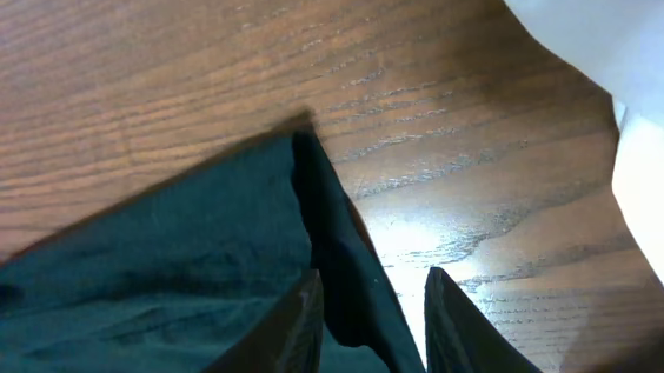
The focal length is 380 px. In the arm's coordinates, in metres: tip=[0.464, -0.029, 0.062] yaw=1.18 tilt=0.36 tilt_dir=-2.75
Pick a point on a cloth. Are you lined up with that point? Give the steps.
Cloth: at (639, 13)
Spot straight below the gripper: (417, 213)
Gap right in the picture ≈ 0.061 m
Gap up in the picture ≈ 0.070 m
Picture right, in the arm's axes = (cos(yaw), sin(yaw)) = (cos(1.18), sin(1.18)) = (0.381, 0.925)
Picture up, in the arm's axes = (-sin(yaw), cos(yaw)) = (-0.925, 0.381)
Move = gap right × picture right + gap up × picture up = 0.061 × (0.381, 0.925) + 0.070 × (-0.925, 0.381) = (-0.042, 0.083) m
Goal = tip + move = (0.464, -0.029) + (-0.042, 0.083) = (0.422, 0.054) m
Length of the move = √((-0.042)² + 0.083²) = 0.093 m
Lined up (within 0.02 m)? 0.093 ≥ 0.02, so no
